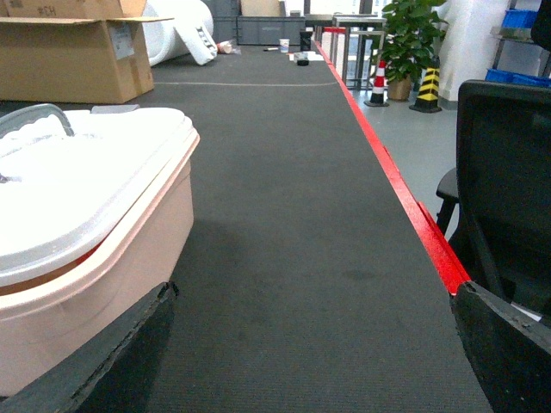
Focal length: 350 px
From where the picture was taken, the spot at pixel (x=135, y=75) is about 1.221m away.
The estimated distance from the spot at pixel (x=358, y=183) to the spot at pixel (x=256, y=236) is 0.259m.
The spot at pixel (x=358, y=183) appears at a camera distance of 0.659m.
